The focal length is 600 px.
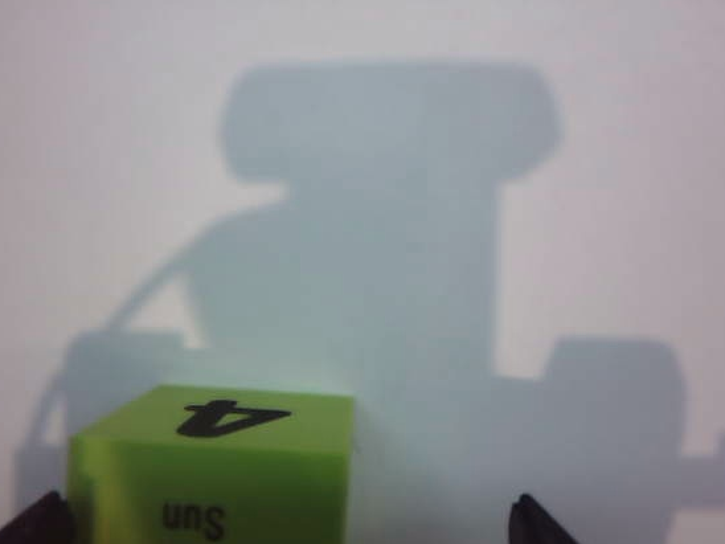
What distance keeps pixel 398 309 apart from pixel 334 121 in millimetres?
52

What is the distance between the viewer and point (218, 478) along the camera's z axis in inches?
4.23

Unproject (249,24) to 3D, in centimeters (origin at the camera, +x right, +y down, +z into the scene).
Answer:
(-3.0, -6.5, 15.9)

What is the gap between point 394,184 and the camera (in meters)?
0.158

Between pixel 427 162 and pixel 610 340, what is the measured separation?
66 mm

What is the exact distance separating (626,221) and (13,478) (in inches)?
6.90

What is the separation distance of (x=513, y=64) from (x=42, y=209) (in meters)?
0.130

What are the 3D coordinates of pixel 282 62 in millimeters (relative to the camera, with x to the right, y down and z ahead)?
(-21, -55, 159)

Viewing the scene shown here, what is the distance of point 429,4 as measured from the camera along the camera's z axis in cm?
15.9

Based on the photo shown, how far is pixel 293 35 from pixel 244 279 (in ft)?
0.215

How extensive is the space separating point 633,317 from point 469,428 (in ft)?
0.167

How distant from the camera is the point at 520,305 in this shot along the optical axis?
0.157 meters

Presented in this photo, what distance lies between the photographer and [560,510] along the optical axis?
157mm

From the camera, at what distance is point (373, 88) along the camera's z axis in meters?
0.159

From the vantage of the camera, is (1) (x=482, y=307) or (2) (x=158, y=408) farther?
(1) (x=482, y=307)

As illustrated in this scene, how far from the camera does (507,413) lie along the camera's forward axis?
15.7 centimetres

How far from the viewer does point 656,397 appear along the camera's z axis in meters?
0.157

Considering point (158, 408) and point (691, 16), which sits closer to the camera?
point (158, 408)

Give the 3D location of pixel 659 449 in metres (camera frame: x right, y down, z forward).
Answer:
(0.076, 0.046, 0.157)

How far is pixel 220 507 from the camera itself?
0.107 meters
